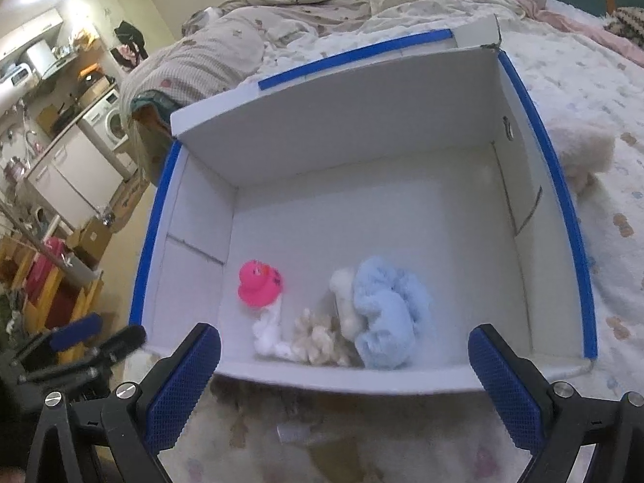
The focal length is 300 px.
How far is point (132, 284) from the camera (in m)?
1.305
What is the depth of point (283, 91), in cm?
24.1
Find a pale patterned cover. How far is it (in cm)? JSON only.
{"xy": [436, 463], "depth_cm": 17.7}
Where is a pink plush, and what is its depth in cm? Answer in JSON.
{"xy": [260, 285], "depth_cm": 28.0}
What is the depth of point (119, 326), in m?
1.149
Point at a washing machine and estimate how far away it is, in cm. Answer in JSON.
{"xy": [104, 116], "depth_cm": 197.3}
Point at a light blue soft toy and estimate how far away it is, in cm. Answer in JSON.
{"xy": [390, 296], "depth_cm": 21.8}
